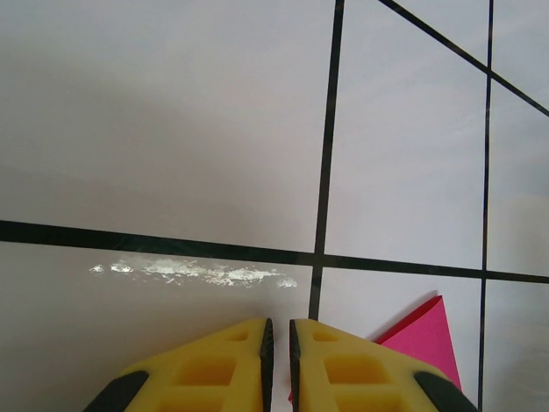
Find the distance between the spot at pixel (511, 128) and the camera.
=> 181 mm
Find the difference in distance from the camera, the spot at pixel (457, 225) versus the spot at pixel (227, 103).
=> 56 mm
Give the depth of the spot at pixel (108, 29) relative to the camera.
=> 78 mm
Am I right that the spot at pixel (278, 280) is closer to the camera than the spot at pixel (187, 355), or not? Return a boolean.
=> false
